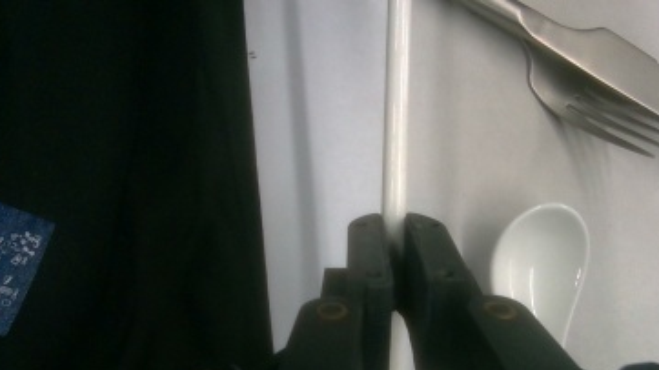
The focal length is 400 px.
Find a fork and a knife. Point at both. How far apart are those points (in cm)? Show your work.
Fork: at (579, 101), depth ≈ 17.0 cm
Knife: at (598, 51), depth ≈ 16.1 cm
Offset across the image ≈ 1.8 cm
Depth offset = 17.0 - 16.1 = 0.9 cm
Straight-line distance = √(offset across the image² + depth offset²) = √(1.8² + 0.9²) = 2.0 cm
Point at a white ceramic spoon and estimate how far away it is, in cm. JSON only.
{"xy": [541, 250], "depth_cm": 15.9}
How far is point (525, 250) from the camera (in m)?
0.157
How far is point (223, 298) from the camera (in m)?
0.194
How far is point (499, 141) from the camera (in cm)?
17.1
